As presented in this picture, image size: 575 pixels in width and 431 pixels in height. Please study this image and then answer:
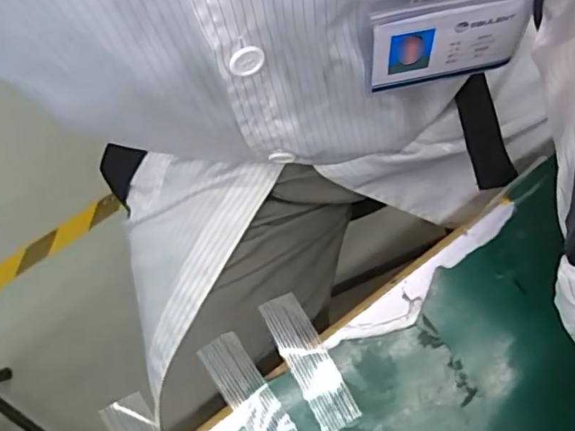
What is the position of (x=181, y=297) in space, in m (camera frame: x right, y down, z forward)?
(-0.086, 0.068, 0.482)

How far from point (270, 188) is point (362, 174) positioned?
7.9 centimetres

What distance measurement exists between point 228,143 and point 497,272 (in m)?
0.201

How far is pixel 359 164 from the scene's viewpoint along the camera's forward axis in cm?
45.6

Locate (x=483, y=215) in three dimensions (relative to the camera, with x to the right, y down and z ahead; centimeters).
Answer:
(10.8, 0.0, 29.8)

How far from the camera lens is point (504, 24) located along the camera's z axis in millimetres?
304

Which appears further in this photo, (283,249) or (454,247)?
(283,249)

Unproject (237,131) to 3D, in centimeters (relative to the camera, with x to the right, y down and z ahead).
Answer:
(-3.1, -5.5, 36.1)

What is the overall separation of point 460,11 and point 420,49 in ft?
0.105

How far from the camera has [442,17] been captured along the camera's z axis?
0.293 m

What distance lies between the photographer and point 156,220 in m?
0.498

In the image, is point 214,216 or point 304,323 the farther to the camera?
point 214,216

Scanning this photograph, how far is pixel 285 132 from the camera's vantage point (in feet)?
1.216

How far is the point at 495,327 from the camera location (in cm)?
28.1

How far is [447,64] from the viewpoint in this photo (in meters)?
0.327

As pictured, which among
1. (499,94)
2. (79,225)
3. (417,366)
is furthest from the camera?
(79,225)

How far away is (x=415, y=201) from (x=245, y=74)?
254mm

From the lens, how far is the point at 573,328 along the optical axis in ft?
0.756

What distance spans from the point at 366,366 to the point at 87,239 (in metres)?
0.974

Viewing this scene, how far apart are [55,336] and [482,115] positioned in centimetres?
93.3

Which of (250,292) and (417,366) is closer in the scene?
(417,366)

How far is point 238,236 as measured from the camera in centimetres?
47.4

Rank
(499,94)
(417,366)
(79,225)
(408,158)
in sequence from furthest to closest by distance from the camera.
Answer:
(79,225)
(499,94)
(408,158)
(417,366)
